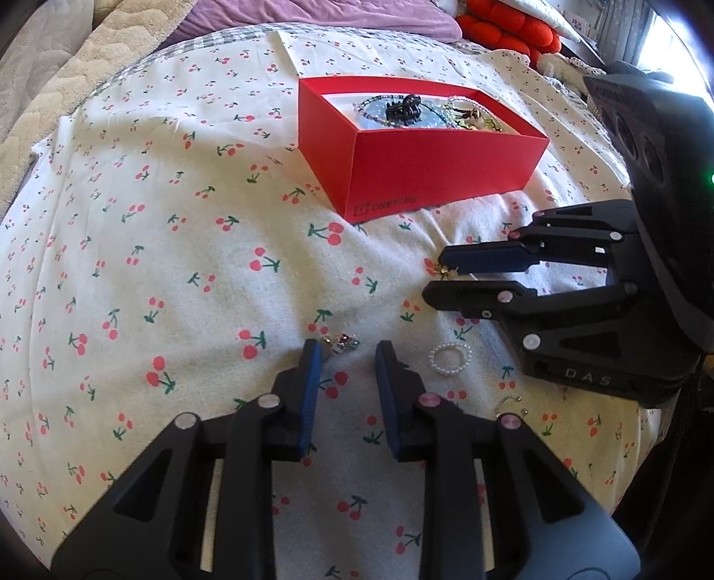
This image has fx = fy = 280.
From the camera's viewpoint, the farther of pixel x=206, y=86 and pixel x=430, y=165 is pixel x=206, y=86.
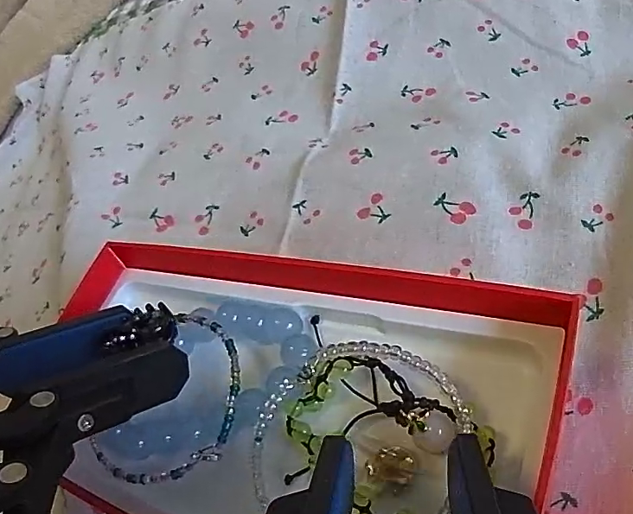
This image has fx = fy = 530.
From the camera's viewpoint, the farther of pixel x=235, y=207 and pixel x=608, y=329 is pixel x=235, y=207.
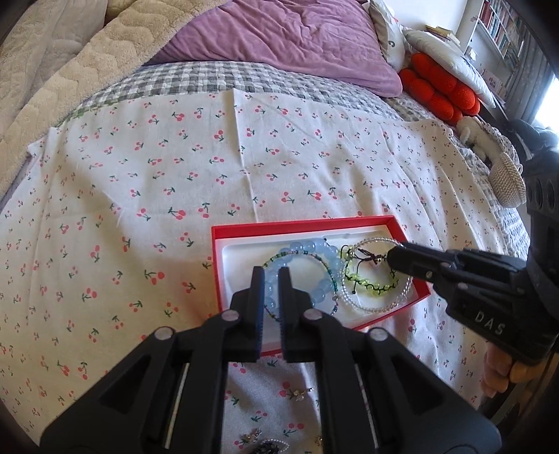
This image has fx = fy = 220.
From the camera's viewpoint, the farther of pixel x=187, y=360 and pixel x=110, y=194 is pixel x=110, y=194.
